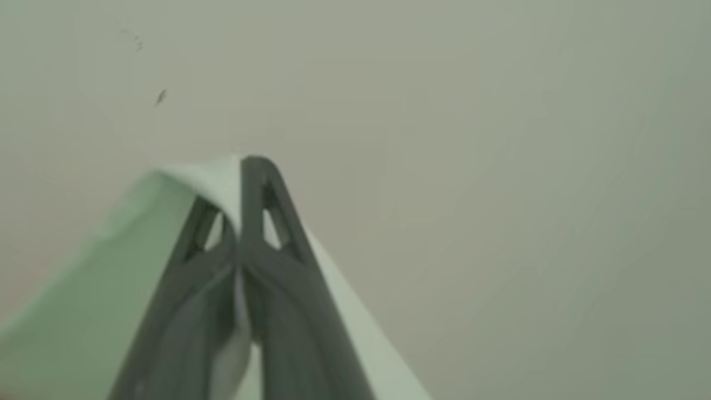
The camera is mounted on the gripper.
what is distance of point column 132, row 57 to the camera
Use centimetres. Roughly is fine. Just the number.
28
Need the farther of point column 206, row 142 and point column 148, row 0 from the camera.
point column 206, row 142
Which is nearest the camera out of point column 350, row 144 and point column 1, row 132?
point column 1, row 132
If I'm looking through this camera, how far away is point column 158, row 50? Use centimetres. Roughly is fine. Just the number.
29
What depth does the camera see point column 151, row 90 at? Use centimetres. Roughly is fine. Just the number.
30
